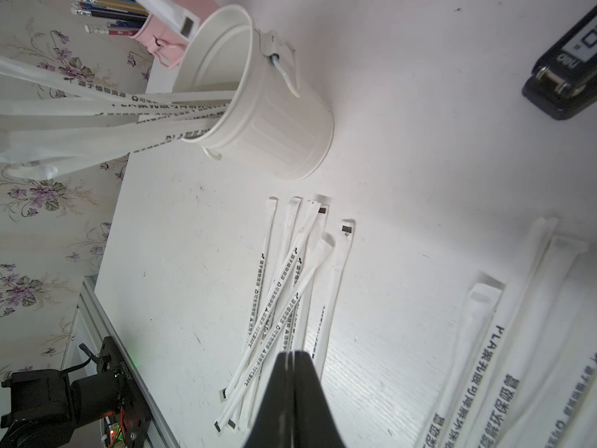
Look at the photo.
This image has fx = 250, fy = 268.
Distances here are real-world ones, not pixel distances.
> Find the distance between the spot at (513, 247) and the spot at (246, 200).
Roughly 25 cm.
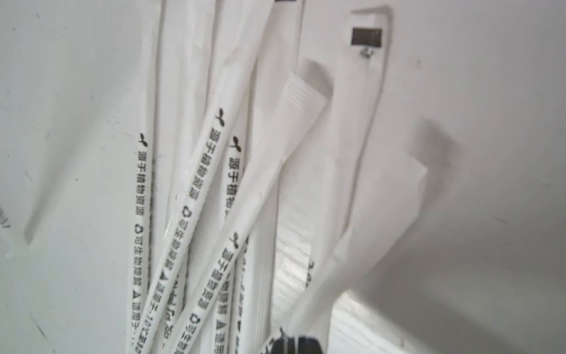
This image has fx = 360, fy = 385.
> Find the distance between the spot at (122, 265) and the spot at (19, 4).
Roughly 15 cm.
